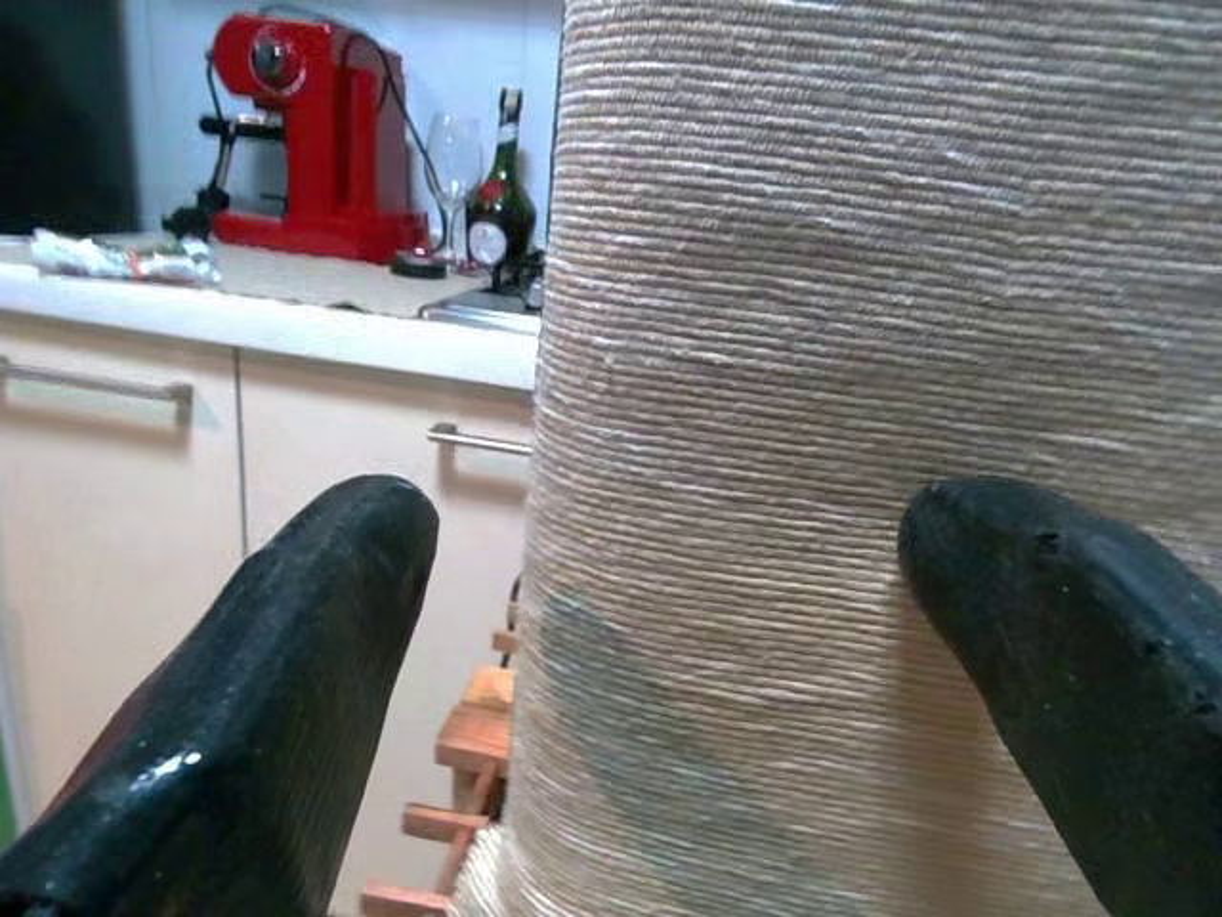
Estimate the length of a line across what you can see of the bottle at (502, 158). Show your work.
Real size ≈ 22.0 cm
Edge pixels: (502, 92), (502, 268)
Apparent size = 268 − 92 = 176 px
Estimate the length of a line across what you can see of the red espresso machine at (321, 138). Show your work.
Real size ≈ 25.0 cm
Edge pixels: (200, 127), (405, 147)
Apparent size = √((405 − 200)² + (147 − 127)²) = 206 px
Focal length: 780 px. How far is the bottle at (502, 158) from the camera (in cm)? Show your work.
Depth = focal length × real size / apparent size = 780 × 22.0 / 176 = 97.5 cm
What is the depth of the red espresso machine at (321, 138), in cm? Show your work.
Depth = focal length × real size / apparent size = 780 × 25.0 / 206 = 94.7 cm
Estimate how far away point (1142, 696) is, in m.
0.063
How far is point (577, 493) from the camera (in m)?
0.116
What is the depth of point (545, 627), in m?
0.127
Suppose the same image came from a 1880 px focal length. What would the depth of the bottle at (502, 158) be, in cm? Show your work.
Depth = focal length × real size / apparent size = 1880 × 22.0 / 176 = 235.0 cm
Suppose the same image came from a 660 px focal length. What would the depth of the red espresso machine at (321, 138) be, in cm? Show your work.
Depth = focal length × real size / apparent size = 660 × 25.0 / 206 = 80.1 cm
